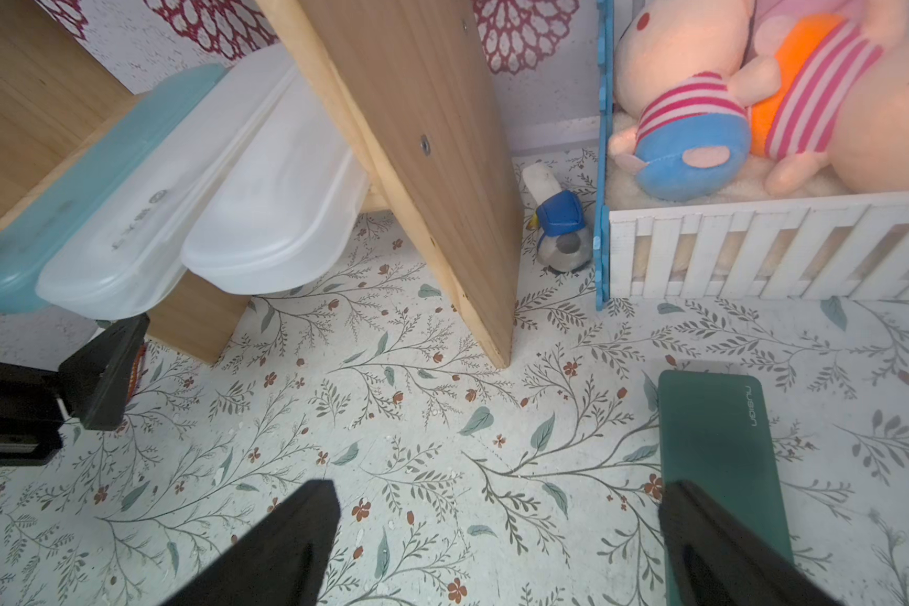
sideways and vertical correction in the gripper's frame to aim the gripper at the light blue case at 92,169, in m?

Left by 0.277 m, then up by 0.056 m.

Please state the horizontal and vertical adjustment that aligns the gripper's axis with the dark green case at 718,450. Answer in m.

Right by 0.150 m, then down by 0.106 m.

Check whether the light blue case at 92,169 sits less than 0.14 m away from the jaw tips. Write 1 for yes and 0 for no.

0

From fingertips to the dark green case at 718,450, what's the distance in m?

0.216 m.

